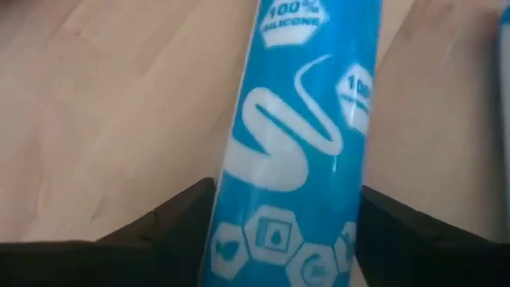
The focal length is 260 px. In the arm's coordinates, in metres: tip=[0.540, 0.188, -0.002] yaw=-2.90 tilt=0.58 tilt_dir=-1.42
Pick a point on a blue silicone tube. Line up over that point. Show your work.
Blue silicone tube: at (282, 232)
Where the gripper would land: (278, 188)
Gap right in the image ~ -0.004 m
Gap up in the image ~ -0.015 m
Image right, in the arm's axes = (cos(yaw), sin(yaw)) = (cos(-2.90), sin(-2.90)) = (-0.971, -0.239)
Image up, in the arm's axes = (-sin(yaw), cos(yaw)) = (0.239, -0.971)
Move = gap right * image right + gap up * image up = -0.004 * (-0.971, -0.239) + (-0.015) * (0.239, -0.971) = (0.000, 0.016) m
Goal = tip + move = (0.540, 0.188) + (0.000, 0.016) = (0.540, 0.204) m
Distance to move = sqrt(0.000**2 + 0.016**2) = 0.016 m
Lined up to begin with (within 0.02 m)? 0.016 < 0.02, so yes
